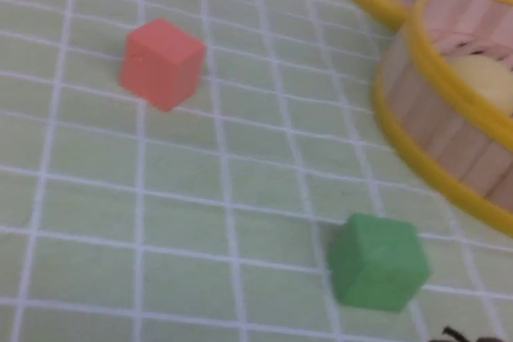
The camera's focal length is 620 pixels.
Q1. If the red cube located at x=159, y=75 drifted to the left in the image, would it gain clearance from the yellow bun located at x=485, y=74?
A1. yes

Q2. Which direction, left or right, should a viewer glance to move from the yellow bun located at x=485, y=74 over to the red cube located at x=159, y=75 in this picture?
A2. left

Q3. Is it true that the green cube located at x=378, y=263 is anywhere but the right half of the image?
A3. no

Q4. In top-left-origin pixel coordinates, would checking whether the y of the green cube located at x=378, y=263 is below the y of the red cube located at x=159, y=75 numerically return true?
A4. no

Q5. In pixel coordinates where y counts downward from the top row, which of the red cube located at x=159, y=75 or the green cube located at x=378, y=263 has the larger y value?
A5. the green cube

